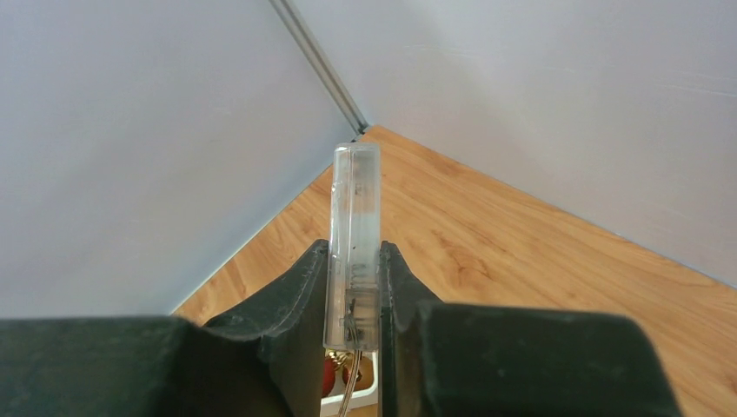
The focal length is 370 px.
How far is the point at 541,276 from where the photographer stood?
0.474 metres

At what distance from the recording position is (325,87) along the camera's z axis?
843 millimetres

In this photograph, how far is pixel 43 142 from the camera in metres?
0.618

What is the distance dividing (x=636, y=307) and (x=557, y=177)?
170 mm

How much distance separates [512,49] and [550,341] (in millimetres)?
404

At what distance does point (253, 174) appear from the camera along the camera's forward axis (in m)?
0.839

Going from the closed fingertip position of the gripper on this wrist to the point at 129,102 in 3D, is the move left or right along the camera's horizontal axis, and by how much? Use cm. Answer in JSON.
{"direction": "left", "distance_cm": 41.5}

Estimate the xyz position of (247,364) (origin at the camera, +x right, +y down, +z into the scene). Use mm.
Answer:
(-18, 24, 55)

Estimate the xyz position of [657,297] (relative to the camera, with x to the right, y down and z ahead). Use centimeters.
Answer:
(31.9, 9.9, 40.1)

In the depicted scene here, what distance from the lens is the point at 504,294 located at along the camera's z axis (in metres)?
0.482

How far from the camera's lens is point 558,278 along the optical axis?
1.516 ft

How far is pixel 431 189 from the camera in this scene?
0.657 m

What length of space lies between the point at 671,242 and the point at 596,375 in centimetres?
48.2

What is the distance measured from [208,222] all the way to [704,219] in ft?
2.712

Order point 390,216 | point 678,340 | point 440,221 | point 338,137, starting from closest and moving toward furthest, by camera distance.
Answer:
point 678,340 < point 440,221 < point 390,216 < point 338,137

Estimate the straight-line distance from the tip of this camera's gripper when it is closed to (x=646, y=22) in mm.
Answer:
275

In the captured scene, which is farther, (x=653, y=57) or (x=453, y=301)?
(x=453, y=301)

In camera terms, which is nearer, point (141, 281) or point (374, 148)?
point (374, 148)

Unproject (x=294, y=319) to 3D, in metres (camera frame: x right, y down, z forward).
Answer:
(-0.016, 0.026, 0.086)

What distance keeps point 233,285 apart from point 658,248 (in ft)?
2.278

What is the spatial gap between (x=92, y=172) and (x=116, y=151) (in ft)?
0.185

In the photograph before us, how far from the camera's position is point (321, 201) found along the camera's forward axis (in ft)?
2.574

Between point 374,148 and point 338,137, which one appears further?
point 338,137

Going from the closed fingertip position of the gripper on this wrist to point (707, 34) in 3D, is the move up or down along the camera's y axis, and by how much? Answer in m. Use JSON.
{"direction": "up", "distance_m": 0.129}

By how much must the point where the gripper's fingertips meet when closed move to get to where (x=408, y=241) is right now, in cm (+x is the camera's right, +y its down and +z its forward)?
(7.7, 4.0, 46.1)

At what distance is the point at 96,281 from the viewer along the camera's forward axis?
757 millimetres

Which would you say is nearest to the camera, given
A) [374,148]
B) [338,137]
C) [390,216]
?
[374,148]
